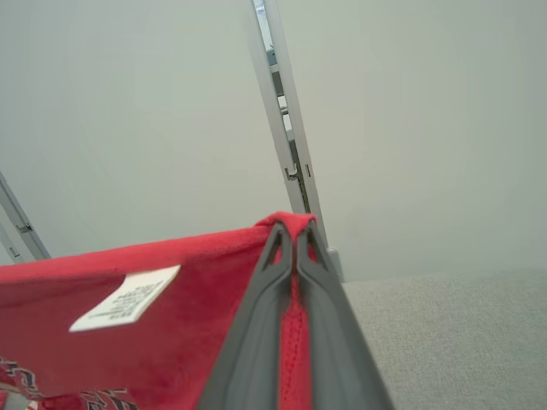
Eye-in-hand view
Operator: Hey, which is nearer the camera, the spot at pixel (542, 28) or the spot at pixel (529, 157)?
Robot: the spot at pixel (542, 28)
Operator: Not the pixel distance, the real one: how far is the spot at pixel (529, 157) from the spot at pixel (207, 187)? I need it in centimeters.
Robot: about 80.8cm
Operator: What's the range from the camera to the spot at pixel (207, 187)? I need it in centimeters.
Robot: about 84.4cm
